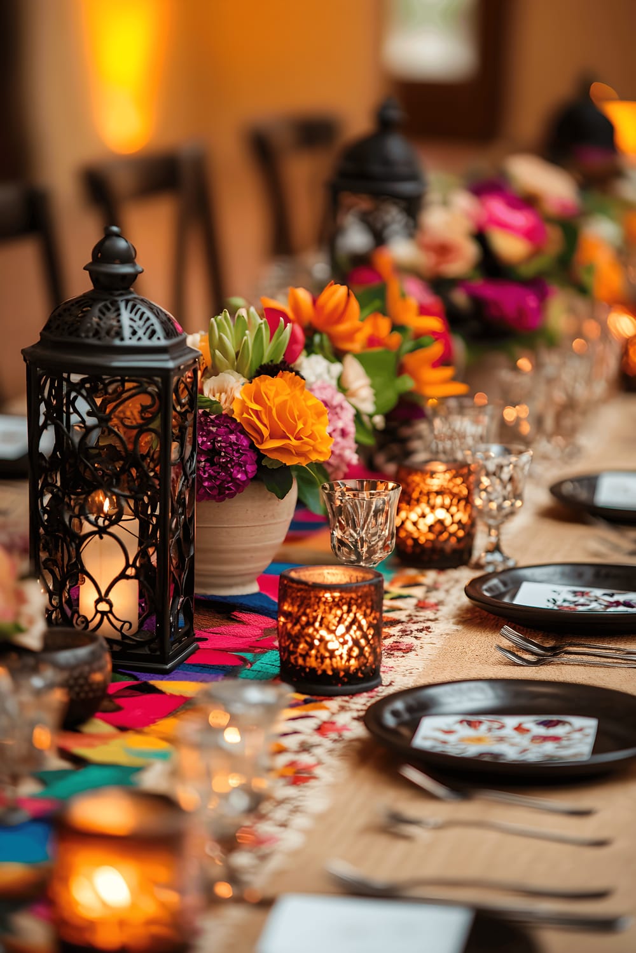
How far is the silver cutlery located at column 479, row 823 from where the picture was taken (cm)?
127.1 centimeters

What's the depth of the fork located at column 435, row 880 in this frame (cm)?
119.6 centimeters

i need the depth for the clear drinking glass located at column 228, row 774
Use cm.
121.3 centimeters

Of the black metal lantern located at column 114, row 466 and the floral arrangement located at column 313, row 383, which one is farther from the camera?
the floral arrangement

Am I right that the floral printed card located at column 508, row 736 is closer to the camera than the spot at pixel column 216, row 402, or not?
yes

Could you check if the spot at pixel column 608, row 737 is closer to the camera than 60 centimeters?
no

